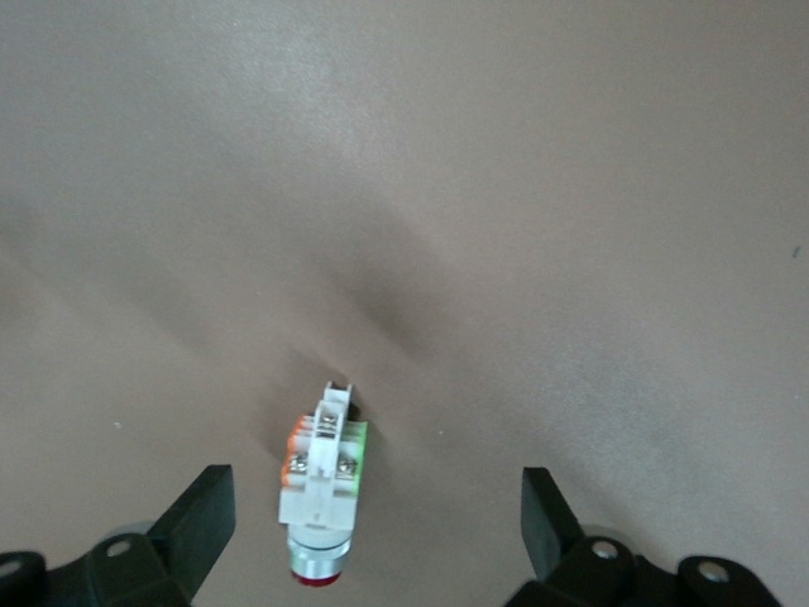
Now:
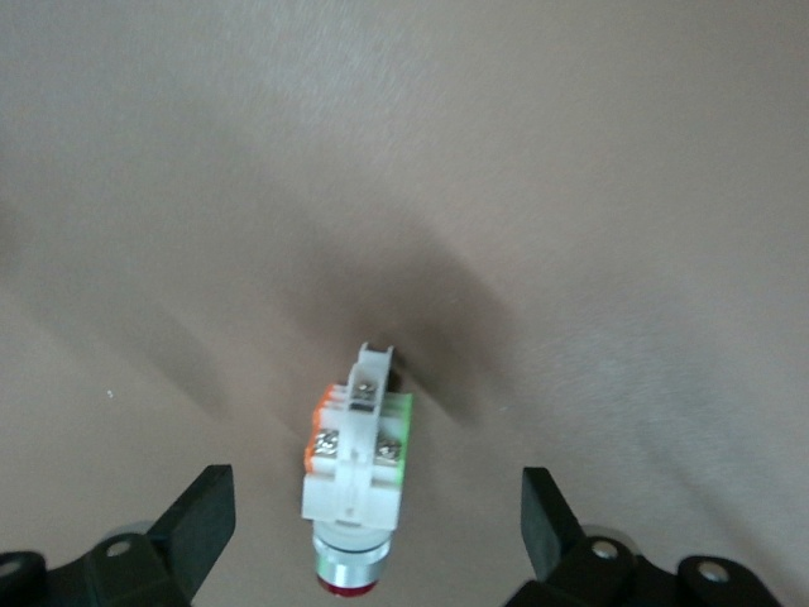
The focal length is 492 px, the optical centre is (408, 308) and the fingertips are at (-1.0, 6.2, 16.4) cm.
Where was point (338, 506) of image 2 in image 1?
[308, 512]
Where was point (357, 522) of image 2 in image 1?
[322, 525]
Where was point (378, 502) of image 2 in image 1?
[339, 508]
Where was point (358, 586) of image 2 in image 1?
[325, 577]
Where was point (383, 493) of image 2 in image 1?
[343, 501]
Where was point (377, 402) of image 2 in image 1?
[338, 431]
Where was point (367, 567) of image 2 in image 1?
[332, 561]
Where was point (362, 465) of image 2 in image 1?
[326, 480]
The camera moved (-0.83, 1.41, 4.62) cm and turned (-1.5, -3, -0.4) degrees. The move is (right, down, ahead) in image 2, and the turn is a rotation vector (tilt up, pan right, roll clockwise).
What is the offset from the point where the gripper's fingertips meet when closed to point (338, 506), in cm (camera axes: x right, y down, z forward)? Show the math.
In image 1: (308, 512)
Lens distortion: small
With the camera's turn undone = (308, 512) rotated by (1.5, 3, 0.4) degrees = (334, 495)
Disparity in y = 495 - 506 = -11 px
Pixels from centre = 495 - 308 = 187 px
Depth = (focal length × move down - pixels from centre × move ahead) / disparity = (492 × 1.41 - 187 × 4.62) / (-11) = (693.72 - 863.94) / (-11) = -170.22 / (-11) = 15.5 cm
Right of the camera = (x - centre x) × depth / focal length = (338 - 408) × 15.5 / 492 = -2.2 cm
Down from the camera = (y - centre y) × depth / focal length = (506 - 308) × 15.5 / 492 = 6.2 cm
From the fingertips = (right, down, depth) - fingertips = (-2.2, 6.2, 15.5) - (-1.0, 6.2, 16.4) = (-1.2, 0.0, -0.9) cm
Would closing now pinch that exact spot? yes
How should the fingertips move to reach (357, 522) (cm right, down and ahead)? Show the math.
In image 1: (322, 525)
Lens distortion: small
With the camera's turn undone = (322, 525) rotated by (1.5, 3, 0.4) degrees = (348, 508)
Disparity in y = 508 - 522 = -14 px
Pixels from centre = 508 - 308 = 200 px
Depth = (focal length × move down - pixels from centre × move ahead) / disparity = (492 × 1.41 - 200 × 4.62) / (-14) = (693.72 - 924) / (-14) = -230.28 / (-14) = 16.4 cm
Right of the camera = (x - centre x) × depth / focal length = (357 - 408) × 16.4 / 492 = -1.7 cm
Down from the camera = (y - centre y) × depth / focal length = (522 - 308) × 16.4 / 492 = 7.1 cm
From the fingertips = (right, down, depth) - fingertips = (-1.7, 7.1, 16.4) - (-1.0, 6.2, 16.4) = (-0.7, 0.9, 0.0) cm
Would closing now pinch that exact spot? yes
